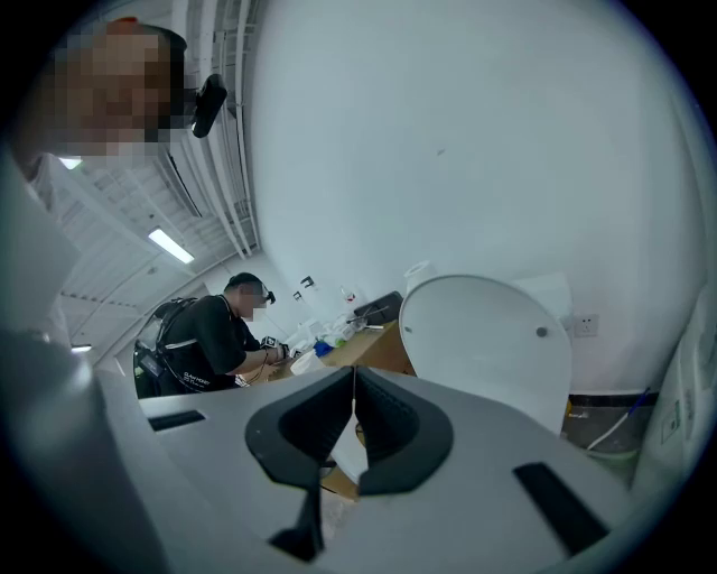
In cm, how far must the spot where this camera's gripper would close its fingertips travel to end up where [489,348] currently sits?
25.5

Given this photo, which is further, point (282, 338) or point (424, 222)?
point (282, 338)

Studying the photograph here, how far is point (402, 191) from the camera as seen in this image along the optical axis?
521mm

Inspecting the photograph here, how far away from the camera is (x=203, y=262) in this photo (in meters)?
2.812

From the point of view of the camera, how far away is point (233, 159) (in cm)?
130.8

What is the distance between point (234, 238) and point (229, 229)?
0.329m

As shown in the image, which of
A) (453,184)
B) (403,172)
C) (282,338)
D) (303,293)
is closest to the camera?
(453,184)

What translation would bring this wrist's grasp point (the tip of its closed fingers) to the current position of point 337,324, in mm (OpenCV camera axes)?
(-97, 158, 728)

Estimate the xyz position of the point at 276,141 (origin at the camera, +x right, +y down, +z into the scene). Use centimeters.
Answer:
(-55.6, -95.2, 88.4)

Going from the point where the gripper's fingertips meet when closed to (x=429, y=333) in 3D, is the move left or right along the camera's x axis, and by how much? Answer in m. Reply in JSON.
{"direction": "right", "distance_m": 0.158}

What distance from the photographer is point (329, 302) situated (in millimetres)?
1787

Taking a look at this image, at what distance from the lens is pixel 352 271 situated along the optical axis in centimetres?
108.1

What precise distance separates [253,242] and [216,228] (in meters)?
0.930

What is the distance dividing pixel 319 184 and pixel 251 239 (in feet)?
9.870

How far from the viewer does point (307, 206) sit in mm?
1048

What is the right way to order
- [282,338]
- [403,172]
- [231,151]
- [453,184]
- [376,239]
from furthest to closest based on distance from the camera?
1. [282,338]
2. [231,151]
3. [376,239]
4. [403,172]
5. [453,184]

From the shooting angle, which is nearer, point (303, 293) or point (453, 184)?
point (453, 184)

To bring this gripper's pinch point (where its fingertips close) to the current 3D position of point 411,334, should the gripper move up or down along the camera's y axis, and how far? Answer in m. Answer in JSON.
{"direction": "down", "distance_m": 0.072}

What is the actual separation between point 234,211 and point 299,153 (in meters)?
1.810

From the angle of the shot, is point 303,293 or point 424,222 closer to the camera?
point 424,222

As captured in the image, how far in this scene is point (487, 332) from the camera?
21.9 centimetres

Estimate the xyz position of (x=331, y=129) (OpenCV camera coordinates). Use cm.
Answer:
(-11.4, -63.7, 56.0)

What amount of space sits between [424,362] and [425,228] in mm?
419

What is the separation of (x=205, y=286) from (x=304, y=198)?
366.4 centimetres

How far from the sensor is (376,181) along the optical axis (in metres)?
0.571

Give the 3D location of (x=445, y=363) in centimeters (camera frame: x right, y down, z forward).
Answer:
(19.2, 17.9, 33.0)

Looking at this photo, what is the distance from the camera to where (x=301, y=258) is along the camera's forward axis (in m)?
1.710
